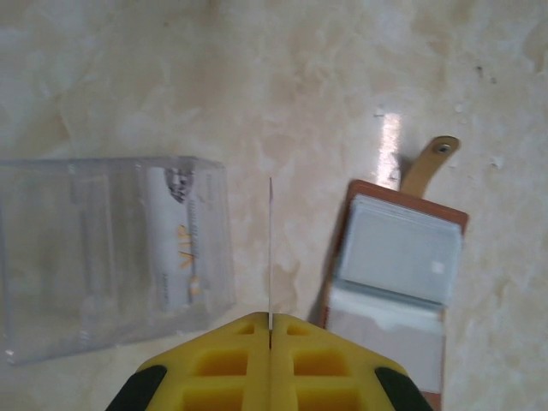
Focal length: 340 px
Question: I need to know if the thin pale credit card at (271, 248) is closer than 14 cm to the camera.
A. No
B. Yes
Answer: A. No

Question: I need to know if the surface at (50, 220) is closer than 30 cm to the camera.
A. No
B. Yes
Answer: B. Yes

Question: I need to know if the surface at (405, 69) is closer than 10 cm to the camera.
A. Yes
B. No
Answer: B. No

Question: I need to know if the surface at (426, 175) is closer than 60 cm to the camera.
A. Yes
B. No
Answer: A. Yes

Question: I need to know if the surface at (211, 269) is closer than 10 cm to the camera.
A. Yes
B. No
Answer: B. No

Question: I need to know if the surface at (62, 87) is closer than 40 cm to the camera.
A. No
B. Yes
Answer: B. Yes

